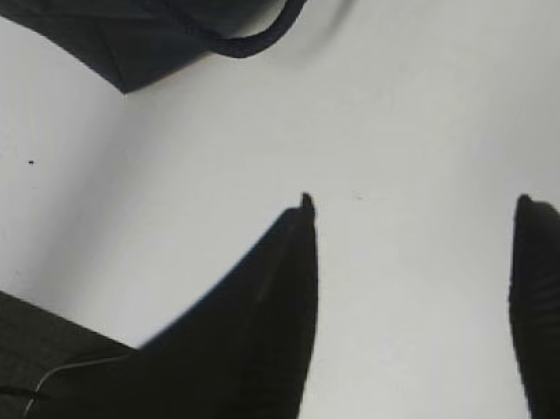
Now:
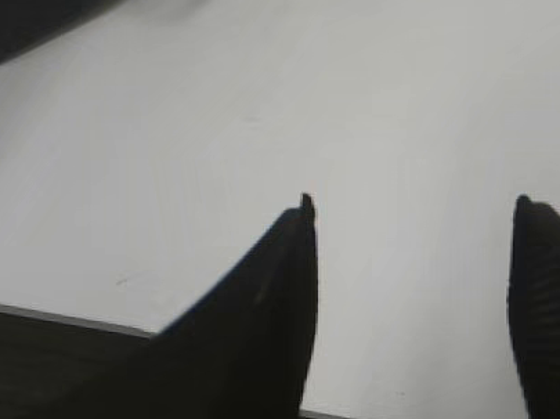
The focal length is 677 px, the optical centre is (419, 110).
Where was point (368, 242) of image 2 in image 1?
[448, 361]
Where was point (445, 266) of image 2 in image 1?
[513, 400]
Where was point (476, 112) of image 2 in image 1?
out of view
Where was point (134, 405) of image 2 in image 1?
on the gripper
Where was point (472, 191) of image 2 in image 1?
hidden
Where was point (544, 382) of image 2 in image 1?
on the gripper
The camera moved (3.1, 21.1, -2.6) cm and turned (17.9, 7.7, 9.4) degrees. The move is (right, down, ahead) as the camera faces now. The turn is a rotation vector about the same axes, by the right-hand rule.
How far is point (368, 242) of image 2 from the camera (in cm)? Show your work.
Match in image 1: (448, 361)
Lens distortion: small
With the camera's turn undone = (448, 361) rotated by (-17.9, -7.7, -9.4) degrees = (421, 640)
Parallax in y = 640 - 242 = 398 px
Pixels from centre = 640 - 110 = 530 px
Depth = (focal length * move down - pixels from centre * move ahead) / parallax = (677 * 21.1 - 530 * (-2.6)) / 398 = (14284.7 - (-1378)) / 398 = 15662.7 / 398 = 39.4 cm
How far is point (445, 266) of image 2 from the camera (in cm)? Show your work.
Match in image 1: (513, 400)
Lens distortion: small
With the camera's turn undone = (513, 400) rotated by (-17.9, -7.7, -9.4) degrees = (506, 674)
Parallax in y = 674 - 266 = 408 px
Pixels from centre = 674 - 110 = 564 px
Depth = (focal length * move down - pixels from centre * move ahead) / parallax = (677 * 21.1 - 564 * (-2.6)) / 408 = (14284.7 - (-1466.4)) / 408 = 15751.1 / 408 = 38.6 cm
